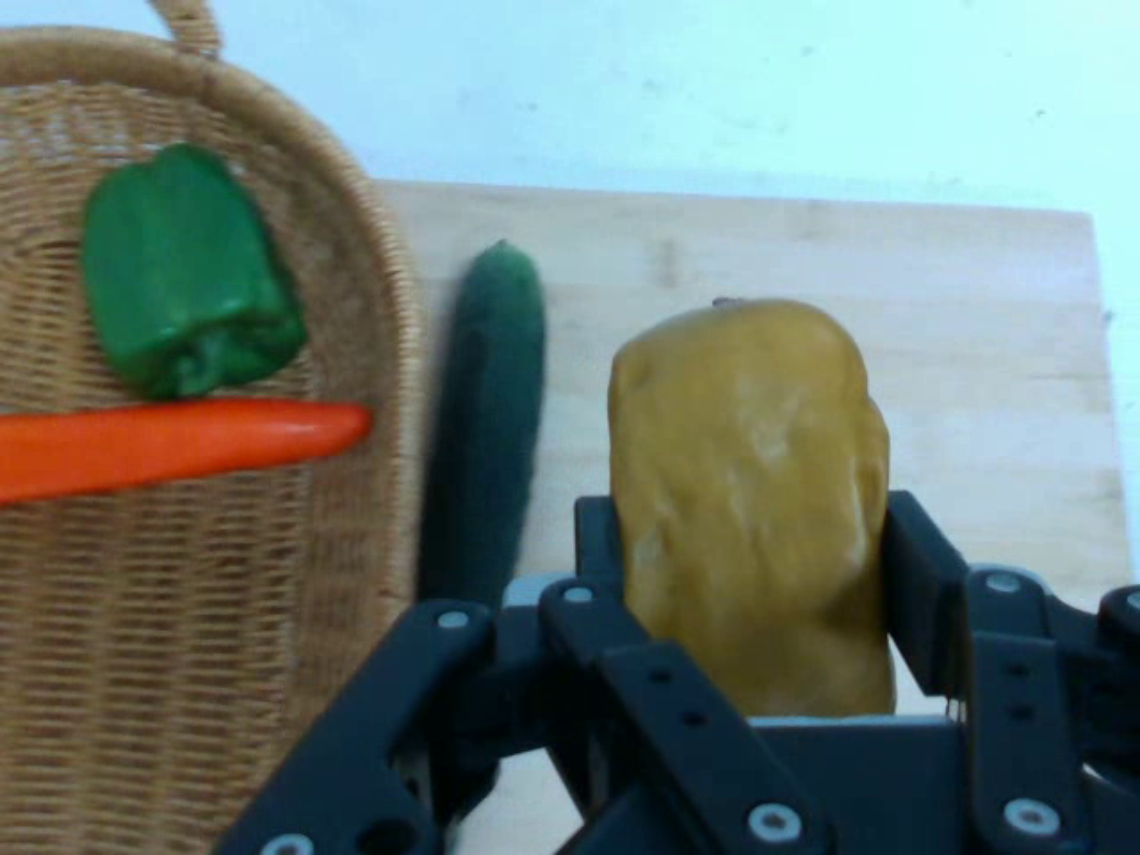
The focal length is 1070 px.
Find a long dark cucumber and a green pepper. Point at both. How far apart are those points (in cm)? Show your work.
Long dark cucumber: pixel (485, 428), depth ≈ 40.0 cm
Green pepper: pixel (184, 273), depth ≈ 37.1 cm
Gap across the image ≈ 11.4 cm
Depth gap = 40.0 - 37.1 = 2.9 cm
Distance = √(gap across the image² + depth gap²) = √(11.4² + 2.9²) = 11.8 cm
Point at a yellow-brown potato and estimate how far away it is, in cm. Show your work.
Pixel: (752, 481)
Opposite edges: (618, 512), (886, 505)
Size in the image = √((886 - 618)² + (512 - 505)²) = 268 px
Physical size ≈ 4.5 cm
Depth = focal length · physical size / size in the image = 1070 · 4.5 / 268 = 18.0 cm
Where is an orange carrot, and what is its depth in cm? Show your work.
Pixel: (170, 446)
Opposite edges: (181, 403), (187, 478)
Size in the image = √((187 - 181)² + (478 - 403)²) = 75 px
Physical size ≈ 2.8 cm
Depth = focal length · physical size / size in the image = 1070 · 2.8 / 75 = 39.9 cm
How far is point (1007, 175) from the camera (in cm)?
49.5
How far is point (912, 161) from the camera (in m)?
0.494
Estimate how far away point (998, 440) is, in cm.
44.8
